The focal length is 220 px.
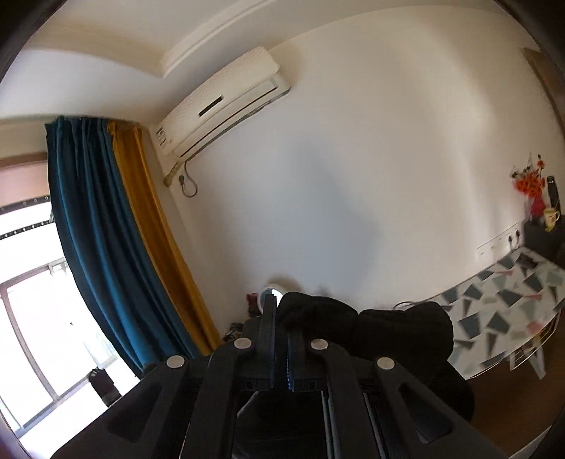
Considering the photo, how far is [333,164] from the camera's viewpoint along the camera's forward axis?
0.93m

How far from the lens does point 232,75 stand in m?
0.82

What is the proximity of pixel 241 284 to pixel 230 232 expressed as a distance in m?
0.32

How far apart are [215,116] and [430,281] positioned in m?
1.38

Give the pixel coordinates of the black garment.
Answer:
[406,335]

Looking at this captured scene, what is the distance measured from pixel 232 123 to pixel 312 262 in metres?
0.84

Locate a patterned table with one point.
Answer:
(512, 304)

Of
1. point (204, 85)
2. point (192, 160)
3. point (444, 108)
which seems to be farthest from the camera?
point (192, 160)

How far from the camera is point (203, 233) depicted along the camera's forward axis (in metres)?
1.25

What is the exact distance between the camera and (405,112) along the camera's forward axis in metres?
0.74

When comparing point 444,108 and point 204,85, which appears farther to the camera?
point 204,85

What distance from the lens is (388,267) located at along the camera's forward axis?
3.204ft

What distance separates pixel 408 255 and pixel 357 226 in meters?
0.30

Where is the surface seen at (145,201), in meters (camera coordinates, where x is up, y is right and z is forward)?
(0.221, -0.786, 1.091)

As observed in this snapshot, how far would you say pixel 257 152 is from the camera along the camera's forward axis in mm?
1029

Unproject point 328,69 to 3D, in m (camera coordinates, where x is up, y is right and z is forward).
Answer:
(0.816, 0.236, 0.792)

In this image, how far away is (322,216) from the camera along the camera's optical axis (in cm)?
101.5

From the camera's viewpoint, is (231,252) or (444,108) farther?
(231,252)

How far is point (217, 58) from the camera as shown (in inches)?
29.95
